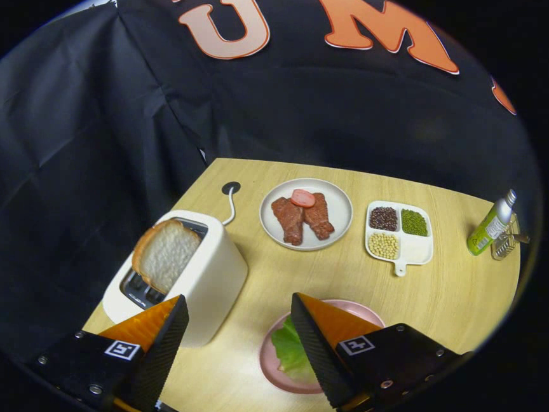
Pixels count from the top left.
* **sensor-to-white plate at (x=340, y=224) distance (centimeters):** 43.2
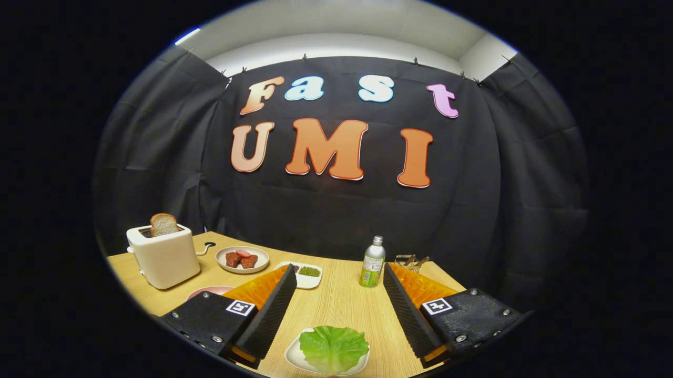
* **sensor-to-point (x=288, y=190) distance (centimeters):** 82.5
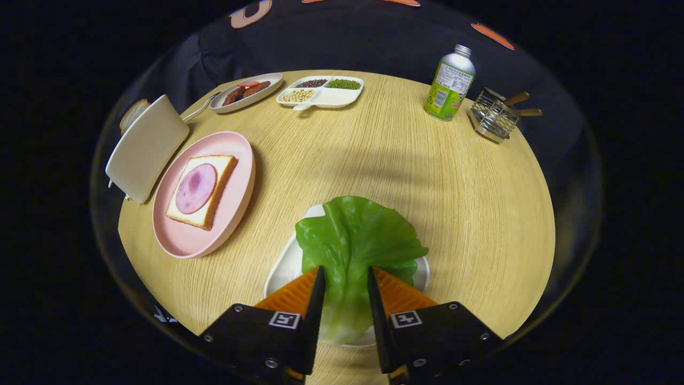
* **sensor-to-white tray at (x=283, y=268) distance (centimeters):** 15.8
